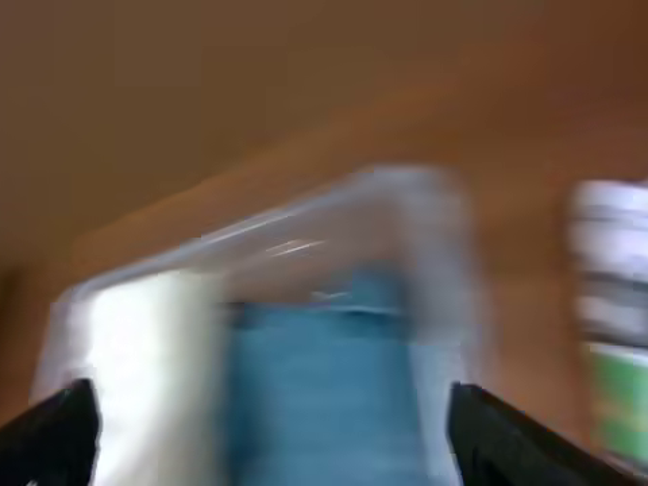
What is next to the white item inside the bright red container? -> The container is clear, not red; a blue item.
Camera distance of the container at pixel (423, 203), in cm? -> 41.3 centimeters
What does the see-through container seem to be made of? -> Clear plastic
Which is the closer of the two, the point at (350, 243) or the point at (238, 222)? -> the point at (350, 243)
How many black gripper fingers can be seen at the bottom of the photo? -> There are two black gripper fingers.
